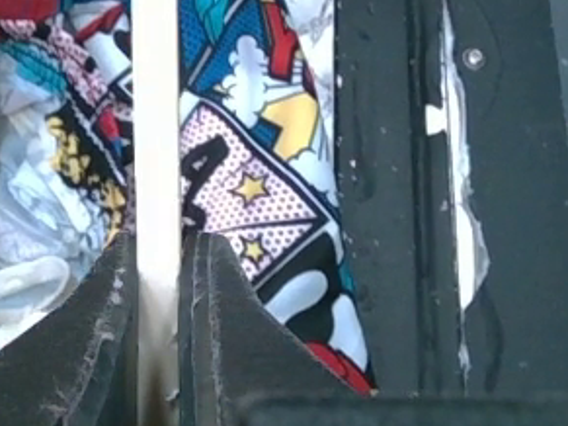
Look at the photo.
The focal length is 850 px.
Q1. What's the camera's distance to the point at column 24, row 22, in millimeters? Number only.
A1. 372

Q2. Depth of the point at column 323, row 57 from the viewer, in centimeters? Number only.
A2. 46.5

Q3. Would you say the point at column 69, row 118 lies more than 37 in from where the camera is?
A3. no

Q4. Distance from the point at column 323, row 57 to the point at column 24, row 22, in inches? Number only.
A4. 6.6

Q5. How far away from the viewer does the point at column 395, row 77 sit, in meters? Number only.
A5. 0.465

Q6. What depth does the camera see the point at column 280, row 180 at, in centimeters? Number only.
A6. 41.3

